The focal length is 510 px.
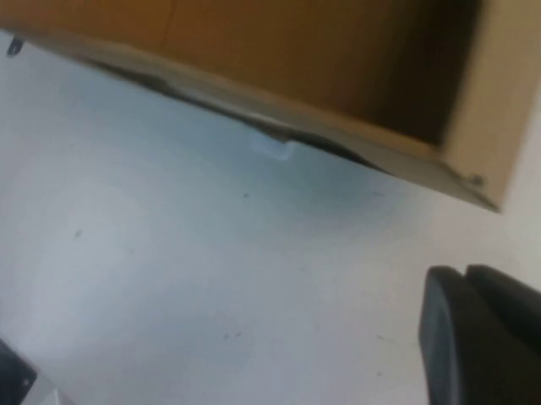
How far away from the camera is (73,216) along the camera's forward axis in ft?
1.758

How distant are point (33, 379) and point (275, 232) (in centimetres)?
27.3

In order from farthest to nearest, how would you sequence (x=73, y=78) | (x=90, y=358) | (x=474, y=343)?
1. (x=73, y=78)
2. (x=90, y=358)
3. (x=474, y=343)

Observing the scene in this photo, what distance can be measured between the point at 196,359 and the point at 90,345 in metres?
0.115

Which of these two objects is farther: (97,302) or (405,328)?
(97,302)

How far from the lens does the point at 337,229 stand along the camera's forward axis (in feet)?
1.303

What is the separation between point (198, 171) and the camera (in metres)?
0.478

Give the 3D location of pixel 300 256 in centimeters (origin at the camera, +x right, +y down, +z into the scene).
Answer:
(2.9, 3.8, 40.3)

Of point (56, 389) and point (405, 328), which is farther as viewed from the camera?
point (56, 389)

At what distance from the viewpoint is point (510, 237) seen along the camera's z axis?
1.118ft

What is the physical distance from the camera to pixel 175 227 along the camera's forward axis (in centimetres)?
46.9

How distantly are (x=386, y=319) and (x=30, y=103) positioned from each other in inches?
20.19

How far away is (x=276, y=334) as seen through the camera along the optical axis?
0.390 metres

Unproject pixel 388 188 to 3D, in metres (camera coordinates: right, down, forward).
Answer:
(0.095, -0.015, 0.390)

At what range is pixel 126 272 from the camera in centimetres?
47.8

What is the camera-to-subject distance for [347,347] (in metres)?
0.364

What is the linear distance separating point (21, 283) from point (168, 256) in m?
0.185
